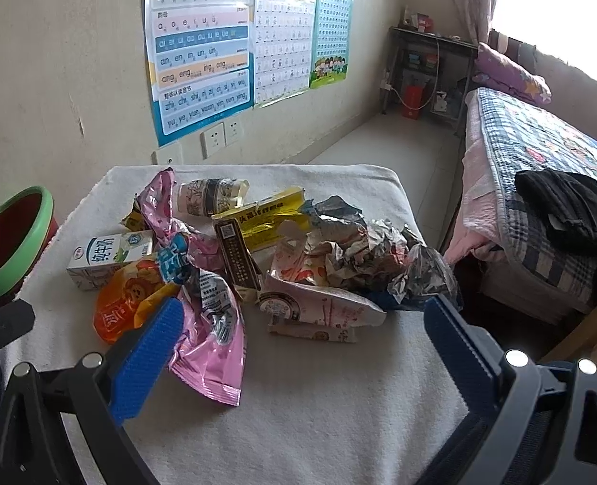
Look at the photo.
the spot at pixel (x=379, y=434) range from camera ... 0.20 meters
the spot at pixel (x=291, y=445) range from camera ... 0.19 meters
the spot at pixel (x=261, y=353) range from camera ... 0.25 meters
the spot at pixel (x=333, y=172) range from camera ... 0.48 meters
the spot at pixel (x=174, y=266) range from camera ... 0.26 meters
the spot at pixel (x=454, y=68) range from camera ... 1.81 meters
